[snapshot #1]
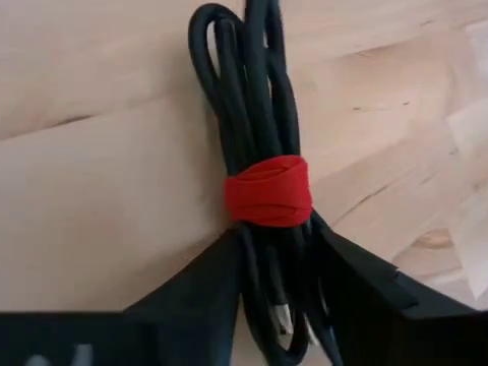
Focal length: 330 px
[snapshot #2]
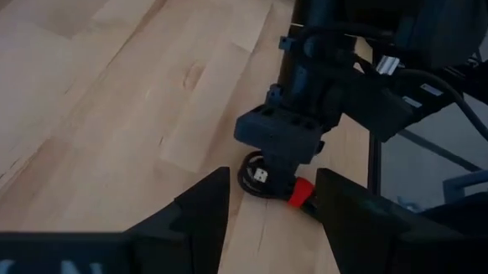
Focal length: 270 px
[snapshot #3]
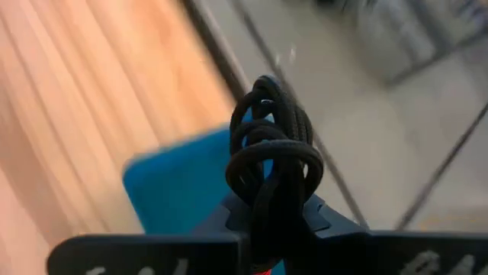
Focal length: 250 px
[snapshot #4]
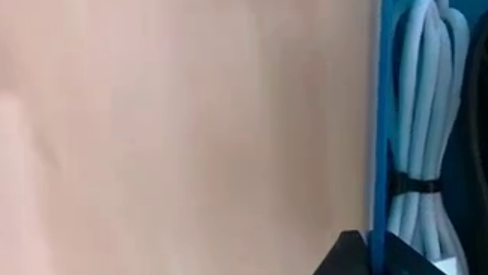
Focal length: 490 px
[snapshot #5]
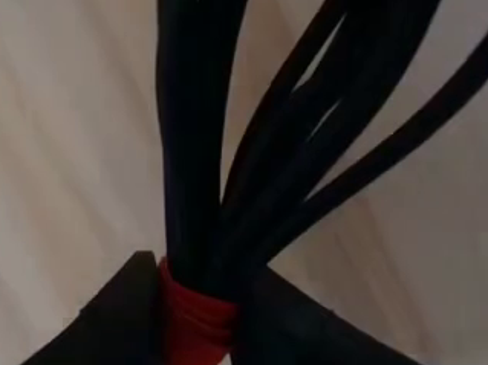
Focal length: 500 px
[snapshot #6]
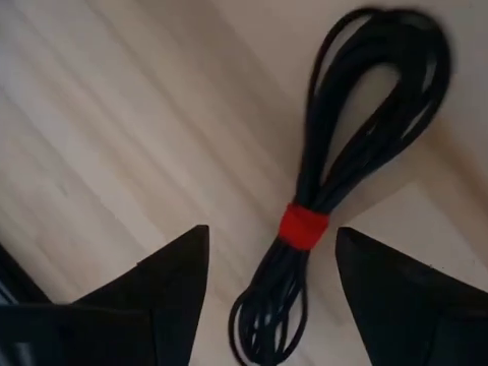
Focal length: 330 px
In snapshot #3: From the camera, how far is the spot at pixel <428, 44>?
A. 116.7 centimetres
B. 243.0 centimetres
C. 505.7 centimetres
B
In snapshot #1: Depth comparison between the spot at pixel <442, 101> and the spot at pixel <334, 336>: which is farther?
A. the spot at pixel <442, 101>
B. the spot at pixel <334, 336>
A
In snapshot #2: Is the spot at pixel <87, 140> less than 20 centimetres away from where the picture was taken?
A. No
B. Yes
A
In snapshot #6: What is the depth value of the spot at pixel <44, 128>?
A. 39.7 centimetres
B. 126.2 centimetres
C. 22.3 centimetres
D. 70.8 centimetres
C
